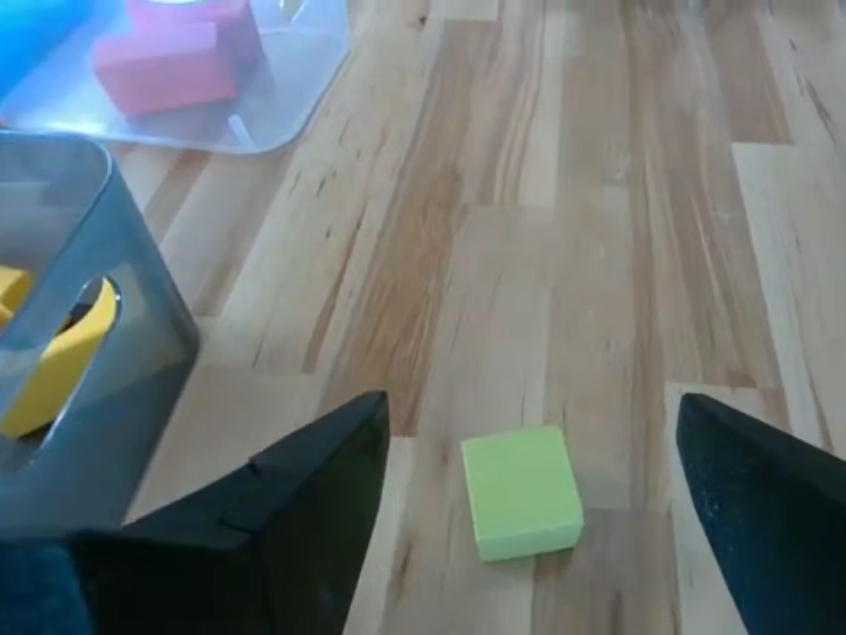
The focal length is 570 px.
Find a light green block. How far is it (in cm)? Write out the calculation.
Position in the image: (526, 501)
Edges: (470, 502), (574, 483)
Span in the image = √((574 - 470)² + (502 - 483)²) = 106 px
Real span ≈ 3.0 cm
Distance from the camera = focal length · real span / span in the image = 570 · 3.0 / 106 = 16.1 cm
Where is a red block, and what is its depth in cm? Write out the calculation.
Position in the image: (164, 67)
Edges: (99, 80), (229, 56)
Span in the image = √((229 - 99)² + (80 - 56)²) = 132 px
Real span ≈ 6.6 cm
Distance from the camera = focal length · real span / span in the image = 570 · 6.6 / 132 = 28.5 cm
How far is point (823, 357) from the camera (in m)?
0.218
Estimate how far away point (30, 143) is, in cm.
17.8
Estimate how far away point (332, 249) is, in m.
0.257
